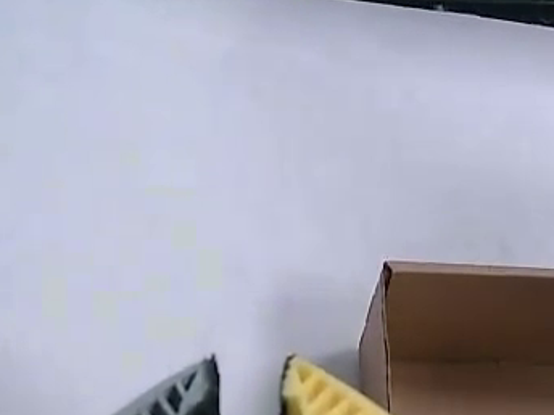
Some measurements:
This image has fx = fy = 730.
<question>Give me the depth of the point at [41, 111]. Measure in m.</question>
<answer>0.297 m</answer>
<question>What's the depth to the point at [150, 290]? Measure in m.</question>
<answer>0.257 m</answer>
<question>What's the depth to the point at [429, 171]? Measure in m.</question>
<answer>0.307 m</answer>
<question>Please compute the straight-line distance between the point at [189, 143] and the point at [150, 290]. Measure in m.</question>
<answer>0.069 m</answer>
<question>Quick check: how far is the point at [380, 213] from the point at [41, 111]? Measure in m.</question>
<answer>0.143 m</answer>
